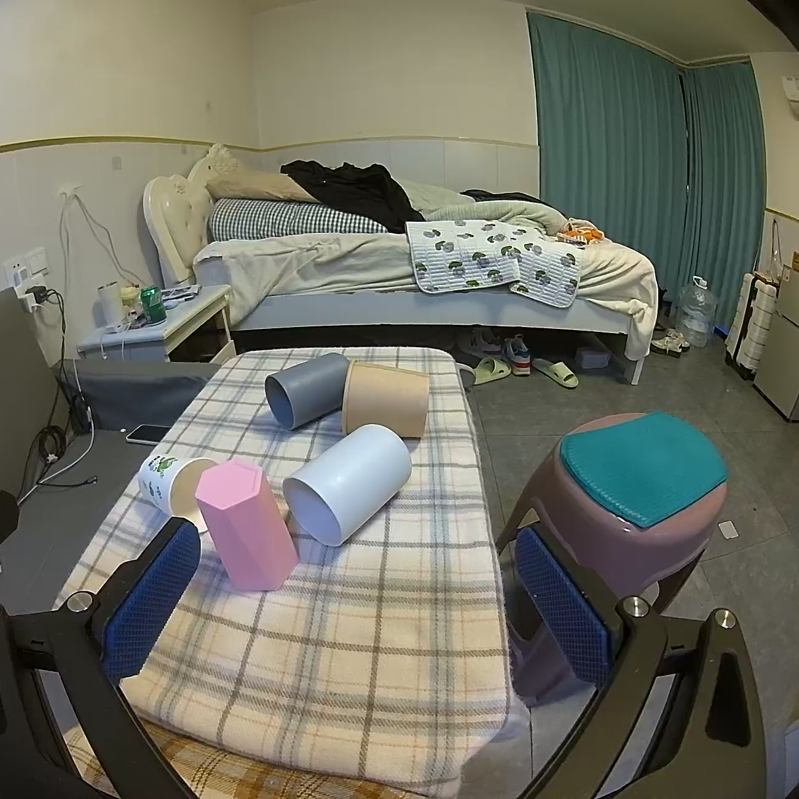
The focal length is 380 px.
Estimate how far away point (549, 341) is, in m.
1.645
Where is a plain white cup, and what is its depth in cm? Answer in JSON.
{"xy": [354, 478], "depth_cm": 29.8}
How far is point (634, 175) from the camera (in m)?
2.020
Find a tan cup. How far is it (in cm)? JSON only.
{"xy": [381, 395], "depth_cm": 39.2}
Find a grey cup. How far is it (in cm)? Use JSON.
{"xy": [303, 392], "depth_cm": 43.4}
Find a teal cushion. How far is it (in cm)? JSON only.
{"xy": [648, 467], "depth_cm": 40.6}
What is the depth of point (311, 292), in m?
1.388
